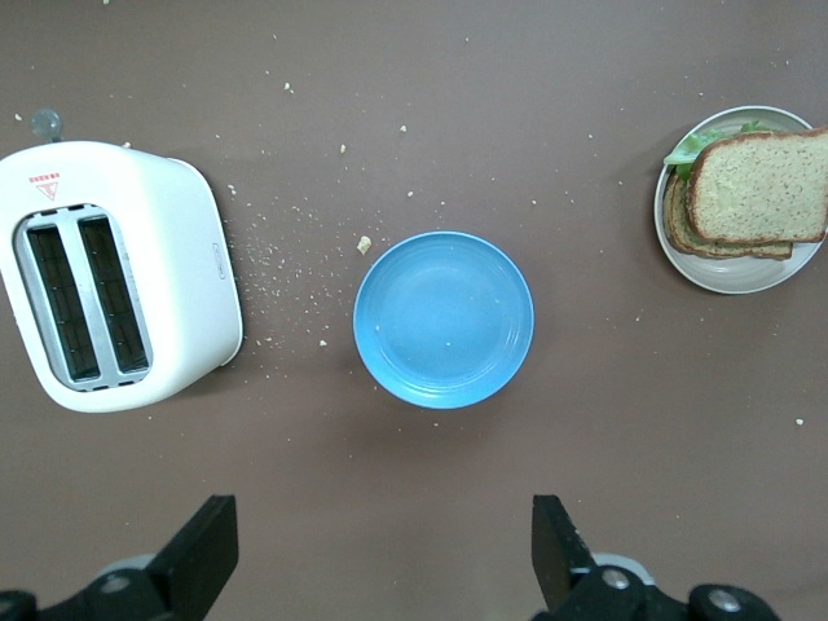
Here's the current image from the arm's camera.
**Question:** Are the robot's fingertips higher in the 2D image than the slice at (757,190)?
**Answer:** no

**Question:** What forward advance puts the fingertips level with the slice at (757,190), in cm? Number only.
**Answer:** 28.6

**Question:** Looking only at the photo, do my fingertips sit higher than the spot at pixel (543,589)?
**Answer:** yes

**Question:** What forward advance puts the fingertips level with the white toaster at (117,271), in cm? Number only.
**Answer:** 25.6

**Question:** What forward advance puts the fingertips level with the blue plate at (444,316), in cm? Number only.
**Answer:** 40.8

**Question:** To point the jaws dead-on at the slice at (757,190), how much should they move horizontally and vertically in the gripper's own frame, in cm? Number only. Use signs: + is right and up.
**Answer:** [+30.7, +14.8]

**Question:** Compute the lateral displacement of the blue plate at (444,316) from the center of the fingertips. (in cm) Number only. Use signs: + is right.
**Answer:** +3.9

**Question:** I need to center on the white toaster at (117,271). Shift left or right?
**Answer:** left

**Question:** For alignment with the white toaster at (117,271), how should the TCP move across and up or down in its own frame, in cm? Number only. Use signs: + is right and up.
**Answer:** [-24.0, +7.8]

